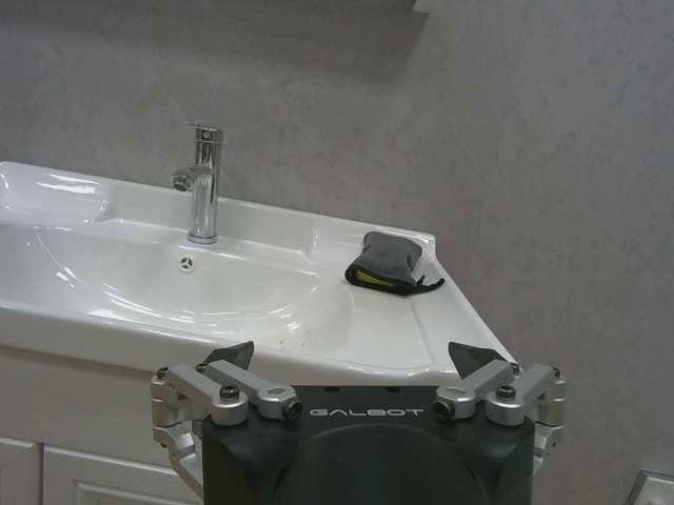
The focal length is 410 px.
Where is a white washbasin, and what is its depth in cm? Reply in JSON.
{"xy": [106, 284], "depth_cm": 64.0}
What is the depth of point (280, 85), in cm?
70.6
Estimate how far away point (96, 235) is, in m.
0.658
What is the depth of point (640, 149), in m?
0.706
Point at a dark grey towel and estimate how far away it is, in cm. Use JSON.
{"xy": [384, 265], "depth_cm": 60.2}
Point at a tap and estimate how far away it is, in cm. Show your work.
Position in the image: (200, 178)
Endpoints: (192, 241), (198, 125)
Apparent span = sqrt((198 - 192)^2 + (241 - 125)^2) = 116 px
Physical span: about 19.1 cm
Depth = focal length * physical span / apparent span = 410 * 19.1 / 116 = 67.5 cm
